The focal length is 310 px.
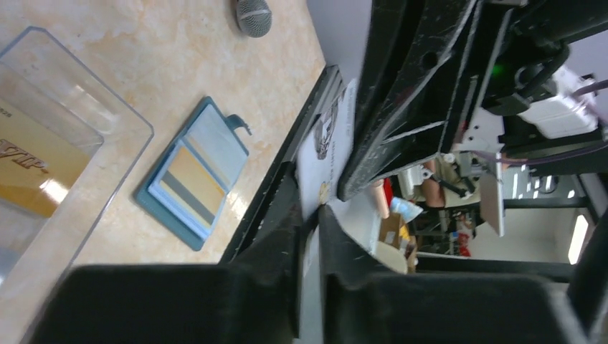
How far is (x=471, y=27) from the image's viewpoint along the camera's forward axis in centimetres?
15.6

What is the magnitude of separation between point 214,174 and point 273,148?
0.16m

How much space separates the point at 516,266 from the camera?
4.05 metres

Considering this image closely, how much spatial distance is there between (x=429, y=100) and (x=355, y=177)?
70mm

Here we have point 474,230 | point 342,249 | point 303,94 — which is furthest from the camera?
point 474,230

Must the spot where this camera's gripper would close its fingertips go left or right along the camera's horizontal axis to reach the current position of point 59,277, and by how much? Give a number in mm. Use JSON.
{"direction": "left", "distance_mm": 27}

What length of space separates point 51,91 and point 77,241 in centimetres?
11.8

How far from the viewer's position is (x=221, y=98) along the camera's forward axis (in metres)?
0.41

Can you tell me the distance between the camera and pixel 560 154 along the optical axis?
0.45 metres

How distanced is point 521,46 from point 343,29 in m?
0.58

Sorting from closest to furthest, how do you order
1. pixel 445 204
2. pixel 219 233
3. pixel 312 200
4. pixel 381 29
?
pixel 312 200, pixel 381 29, pixel 219 233, pixel 445 204

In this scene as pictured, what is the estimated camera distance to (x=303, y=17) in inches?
26.48

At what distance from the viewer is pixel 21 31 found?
22.2cm

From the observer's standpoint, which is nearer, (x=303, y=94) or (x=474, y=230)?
(x=303, y=94)

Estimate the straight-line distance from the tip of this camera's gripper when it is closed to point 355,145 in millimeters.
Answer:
42

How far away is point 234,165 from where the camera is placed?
0.42m

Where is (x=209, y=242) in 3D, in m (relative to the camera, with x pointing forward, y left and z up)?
(0.373, 0.121, -0.085)

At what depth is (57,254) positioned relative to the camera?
0.23 m

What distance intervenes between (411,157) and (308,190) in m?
0.10

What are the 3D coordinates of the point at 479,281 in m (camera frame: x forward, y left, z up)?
(0.033, -0.018, -0.012)

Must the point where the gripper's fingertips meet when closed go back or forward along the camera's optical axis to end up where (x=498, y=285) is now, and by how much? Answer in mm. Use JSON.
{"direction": "back", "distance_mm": 117}

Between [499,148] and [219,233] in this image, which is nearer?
[219,233]

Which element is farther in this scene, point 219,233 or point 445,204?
point 445,204

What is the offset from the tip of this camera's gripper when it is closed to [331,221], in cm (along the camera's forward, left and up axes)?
(-3.0, -0.9, 0.0)

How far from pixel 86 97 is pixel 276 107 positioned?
314 mm

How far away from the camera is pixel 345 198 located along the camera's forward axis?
162 mm

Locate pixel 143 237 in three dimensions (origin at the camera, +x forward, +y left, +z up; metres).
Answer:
(0.295, 0.159, -0.063)
